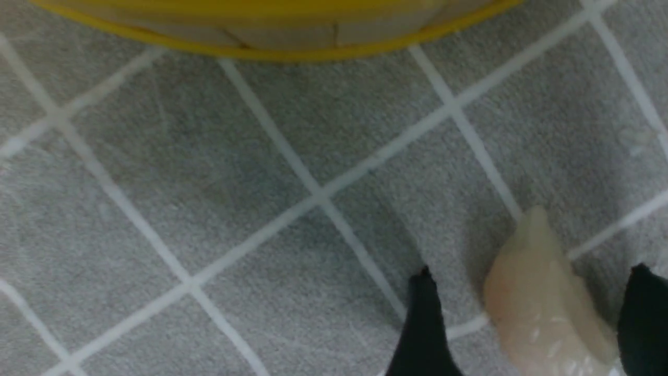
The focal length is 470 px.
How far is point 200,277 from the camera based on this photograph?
0.130 metres

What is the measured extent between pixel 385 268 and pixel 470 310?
0.092 ft

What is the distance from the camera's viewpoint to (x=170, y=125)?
0.404ft

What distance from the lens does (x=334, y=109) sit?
0.409 feet

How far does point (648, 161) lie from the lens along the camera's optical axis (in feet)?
0.432

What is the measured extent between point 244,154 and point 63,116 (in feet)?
0.151

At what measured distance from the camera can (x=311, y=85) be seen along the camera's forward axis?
123 millimetres

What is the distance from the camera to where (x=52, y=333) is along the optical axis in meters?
0.130

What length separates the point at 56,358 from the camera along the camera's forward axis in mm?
131

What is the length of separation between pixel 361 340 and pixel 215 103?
0.253 ft

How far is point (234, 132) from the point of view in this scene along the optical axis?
124mm

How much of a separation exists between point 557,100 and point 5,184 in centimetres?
14.7

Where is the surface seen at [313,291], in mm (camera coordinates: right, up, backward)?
(-8, -27, -133)

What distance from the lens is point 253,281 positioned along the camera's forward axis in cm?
13.2

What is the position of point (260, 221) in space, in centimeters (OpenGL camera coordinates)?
(-2.3, -0.7, -12.9)

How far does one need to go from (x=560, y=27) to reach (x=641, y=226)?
0.060 meters

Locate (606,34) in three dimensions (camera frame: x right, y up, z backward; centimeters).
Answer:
(6.9, 4.3, -12.5)

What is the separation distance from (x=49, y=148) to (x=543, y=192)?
0.132 metres
